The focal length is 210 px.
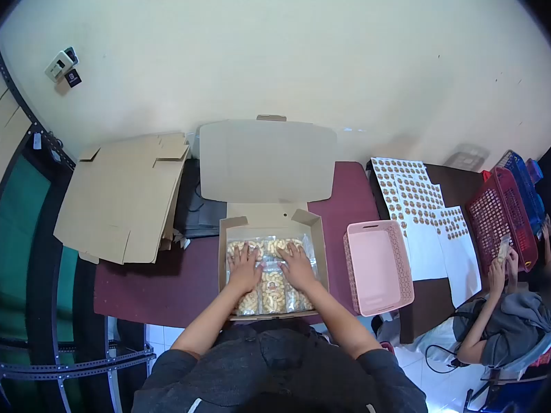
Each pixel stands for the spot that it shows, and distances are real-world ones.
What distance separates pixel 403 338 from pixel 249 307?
24.05 inches

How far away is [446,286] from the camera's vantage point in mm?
631

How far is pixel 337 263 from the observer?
0.737 m

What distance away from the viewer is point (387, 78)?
0.667 m

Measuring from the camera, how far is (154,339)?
1.079 meters

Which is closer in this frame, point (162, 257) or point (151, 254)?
point (151, 254)

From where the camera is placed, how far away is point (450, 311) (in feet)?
1.863

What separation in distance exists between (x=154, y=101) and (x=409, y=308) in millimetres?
1222

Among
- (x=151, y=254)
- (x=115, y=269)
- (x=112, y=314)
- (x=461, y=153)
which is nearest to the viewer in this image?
(x=151, y=254)

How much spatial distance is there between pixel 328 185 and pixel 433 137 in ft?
2.076

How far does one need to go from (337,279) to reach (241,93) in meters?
0.742

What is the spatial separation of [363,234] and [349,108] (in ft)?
1.571

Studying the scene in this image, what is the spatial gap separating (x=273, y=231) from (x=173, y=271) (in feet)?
1.284

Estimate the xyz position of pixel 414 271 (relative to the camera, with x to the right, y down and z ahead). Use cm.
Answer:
(53.3, 24.4, 65.0)

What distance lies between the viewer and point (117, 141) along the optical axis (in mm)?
614

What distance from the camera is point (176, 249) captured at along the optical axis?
690mm

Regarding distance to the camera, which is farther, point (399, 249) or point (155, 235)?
point (399, 249)

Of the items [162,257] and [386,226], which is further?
[386,226]

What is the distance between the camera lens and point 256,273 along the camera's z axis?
579 millimetres

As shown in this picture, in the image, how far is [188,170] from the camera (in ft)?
2.706

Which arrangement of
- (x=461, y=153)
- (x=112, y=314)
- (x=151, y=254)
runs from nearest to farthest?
(x=151, y=254) < (x=112, y=314) < (x=461, y=153)

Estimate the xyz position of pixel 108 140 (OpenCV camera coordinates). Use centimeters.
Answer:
(-65.5, -26.5, 60.9)

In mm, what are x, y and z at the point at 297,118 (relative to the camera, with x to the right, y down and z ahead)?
(81, -317, 709)
